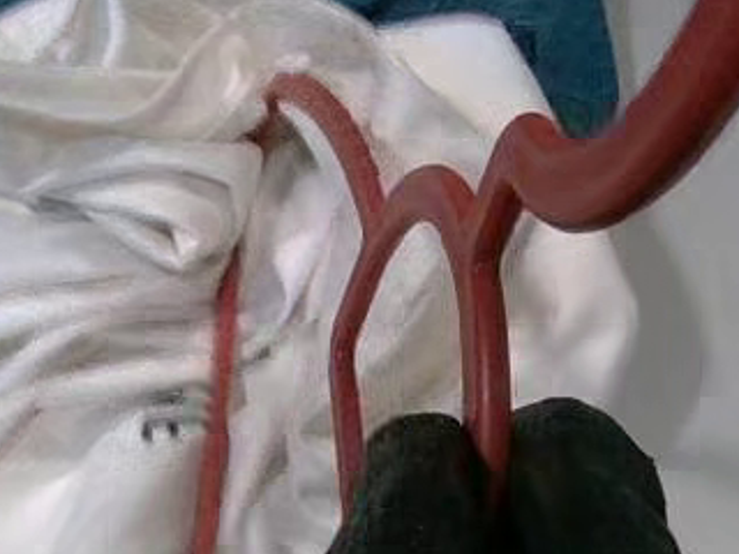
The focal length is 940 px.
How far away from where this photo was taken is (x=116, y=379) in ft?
0.67

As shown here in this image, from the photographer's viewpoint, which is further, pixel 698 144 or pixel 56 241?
pixel 56 241

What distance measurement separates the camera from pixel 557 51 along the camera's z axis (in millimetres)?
315

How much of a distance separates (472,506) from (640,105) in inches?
1.36

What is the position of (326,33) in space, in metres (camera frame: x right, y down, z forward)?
(-0.010, -0.060, 0.236)

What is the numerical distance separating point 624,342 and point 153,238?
10.7 centimetres

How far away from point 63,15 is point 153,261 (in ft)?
0.23

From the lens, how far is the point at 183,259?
208 mm

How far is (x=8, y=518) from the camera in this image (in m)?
0.20

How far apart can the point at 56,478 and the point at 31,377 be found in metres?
0.02

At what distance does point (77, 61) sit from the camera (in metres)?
0.24

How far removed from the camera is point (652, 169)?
6.0cm

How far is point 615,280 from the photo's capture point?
7.99 inches

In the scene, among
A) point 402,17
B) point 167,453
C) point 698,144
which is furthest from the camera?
point 402,17

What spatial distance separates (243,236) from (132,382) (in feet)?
0.14

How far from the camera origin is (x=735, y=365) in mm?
213

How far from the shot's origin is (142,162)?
216 millimetres

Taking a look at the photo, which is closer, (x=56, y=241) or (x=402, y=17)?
(x=56, y=241)

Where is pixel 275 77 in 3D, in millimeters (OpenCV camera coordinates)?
(-22, -47, 229)

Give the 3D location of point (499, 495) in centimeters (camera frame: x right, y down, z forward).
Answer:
(1.2, 2.0, 8.2)

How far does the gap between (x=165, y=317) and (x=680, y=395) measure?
0.388 ft

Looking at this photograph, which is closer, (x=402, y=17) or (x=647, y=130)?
(x=647, y=130)

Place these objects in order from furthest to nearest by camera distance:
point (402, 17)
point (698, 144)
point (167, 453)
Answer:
1. point (402, 17)
2. point (167, 453)
3. point (698, 144)
